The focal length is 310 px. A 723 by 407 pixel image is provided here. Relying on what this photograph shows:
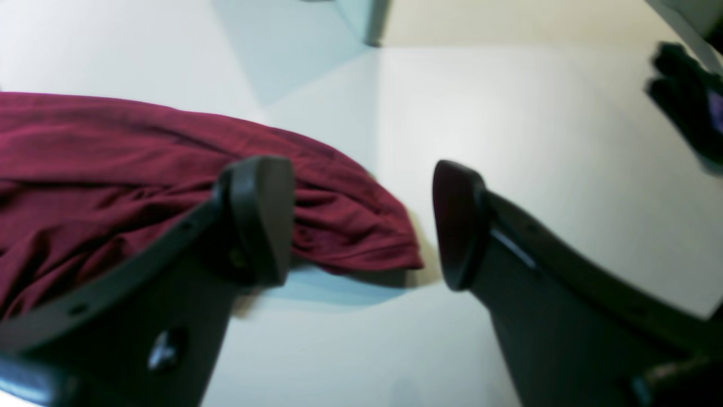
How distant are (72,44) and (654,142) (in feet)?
2.42

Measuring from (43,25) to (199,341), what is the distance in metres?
0.43

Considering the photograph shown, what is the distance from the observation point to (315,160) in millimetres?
286

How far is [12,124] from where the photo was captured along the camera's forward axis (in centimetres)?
25.0

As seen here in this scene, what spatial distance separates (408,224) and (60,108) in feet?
1.03

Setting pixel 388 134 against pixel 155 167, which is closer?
pixel 155 167

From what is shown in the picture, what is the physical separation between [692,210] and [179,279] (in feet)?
1.86

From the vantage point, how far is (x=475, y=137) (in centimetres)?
36.8

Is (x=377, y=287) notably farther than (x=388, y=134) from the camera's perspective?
No

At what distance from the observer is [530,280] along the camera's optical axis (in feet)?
0.22

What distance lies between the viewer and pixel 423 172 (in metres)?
0.33

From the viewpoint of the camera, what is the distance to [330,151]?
29.7cm

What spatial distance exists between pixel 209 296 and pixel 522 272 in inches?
2.91

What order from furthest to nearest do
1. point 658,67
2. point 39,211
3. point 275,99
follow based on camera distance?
point 658,67, point 275,99, point 39,211

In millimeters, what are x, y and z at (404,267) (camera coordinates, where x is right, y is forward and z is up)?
(34, 256, -53)

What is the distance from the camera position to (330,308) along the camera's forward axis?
0.24 m

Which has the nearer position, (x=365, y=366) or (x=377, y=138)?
(x=365, y=366)

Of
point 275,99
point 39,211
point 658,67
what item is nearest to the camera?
point 39,211

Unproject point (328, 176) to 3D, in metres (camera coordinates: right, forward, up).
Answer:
(-0.031, 0.278, 0.025)

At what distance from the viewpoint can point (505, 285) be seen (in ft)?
0.25

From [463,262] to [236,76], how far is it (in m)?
0.33

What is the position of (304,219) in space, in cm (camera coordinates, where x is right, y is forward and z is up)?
(-4.7, 25.4, -1.2)

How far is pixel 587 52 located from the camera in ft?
1.76
